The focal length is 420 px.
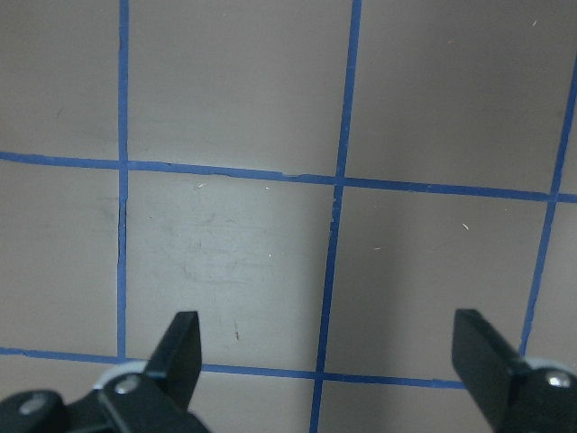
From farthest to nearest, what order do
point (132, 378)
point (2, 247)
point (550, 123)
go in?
point (2, 247)
point (550, 123)
point (132, 378)

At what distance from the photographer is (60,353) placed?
1.671 ft

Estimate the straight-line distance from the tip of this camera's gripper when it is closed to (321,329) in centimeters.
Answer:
35.7

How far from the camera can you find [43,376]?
1.692 ft

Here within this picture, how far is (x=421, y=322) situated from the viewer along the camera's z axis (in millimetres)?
499

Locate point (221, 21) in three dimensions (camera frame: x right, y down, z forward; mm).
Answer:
(-77, -200, 435)

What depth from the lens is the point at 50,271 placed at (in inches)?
19.25

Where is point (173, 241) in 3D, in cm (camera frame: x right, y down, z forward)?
(-14.0, 3.0, 48.2)

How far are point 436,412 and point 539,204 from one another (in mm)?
280

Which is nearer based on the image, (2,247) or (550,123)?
(550,123)

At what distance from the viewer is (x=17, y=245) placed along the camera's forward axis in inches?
19.01

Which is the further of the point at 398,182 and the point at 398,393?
the point at 398,393

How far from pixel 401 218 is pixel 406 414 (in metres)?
0.249

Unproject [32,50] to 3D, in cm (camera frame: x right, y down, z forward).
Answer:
(-27.7, -17.3, 44.1)

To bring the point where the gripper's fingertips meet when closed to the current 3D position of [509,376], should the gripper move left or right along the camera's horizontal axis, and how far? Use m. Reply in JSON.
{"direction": "right", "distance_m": 0.043}

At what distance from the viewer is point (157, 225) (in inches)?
18.82

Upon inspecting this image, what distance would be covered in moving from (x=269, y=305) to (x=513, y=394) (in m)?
0.406

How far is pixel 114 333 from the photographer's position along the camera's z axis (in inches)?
19.84

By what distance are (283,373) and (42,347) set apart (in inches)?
11.52

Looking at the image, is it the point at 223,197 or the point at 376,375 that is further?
the point at 376,375

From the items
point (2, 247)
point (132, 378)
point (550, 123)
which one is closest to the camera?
point (132, 378)

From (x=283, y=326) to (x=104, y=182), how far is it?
26.2 centimetres

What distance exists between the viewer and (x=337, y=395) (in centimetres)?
51.9

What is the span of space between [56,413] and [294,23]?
0.422m

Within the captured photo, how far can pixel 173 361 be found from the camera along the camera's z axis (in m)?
0.114

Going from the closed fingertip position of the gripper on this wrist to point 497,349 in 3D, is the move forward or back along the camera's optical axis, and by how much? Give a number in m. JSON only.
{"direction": "back", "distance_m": 0.045}

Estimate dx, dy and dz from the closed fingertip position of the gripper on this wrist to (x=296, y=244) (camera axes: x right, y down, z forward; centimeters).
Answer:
(-1.1, -0.5, 32.3)
